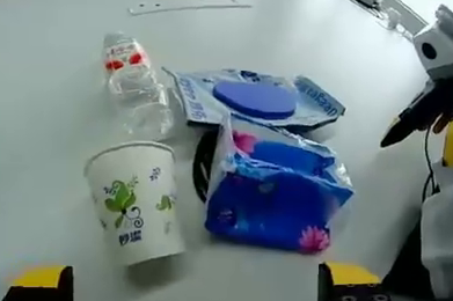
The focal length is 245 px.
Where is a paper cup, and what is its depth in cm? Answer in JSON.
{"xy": [133, 203], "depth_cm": 15.3}
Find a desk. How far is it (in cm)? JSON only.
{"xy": [282, 13], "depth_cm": 51.2}
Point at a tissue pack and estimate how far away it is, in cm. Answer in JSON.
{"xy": [276, 187], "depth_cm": 18.9}
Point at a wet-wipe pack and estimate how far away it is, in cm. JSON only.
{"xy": [256, 98], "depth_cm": 26.9}
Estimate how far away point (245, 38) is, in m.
0.396
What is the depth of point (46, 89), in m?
0.273
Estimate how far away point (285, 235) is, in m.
0.199
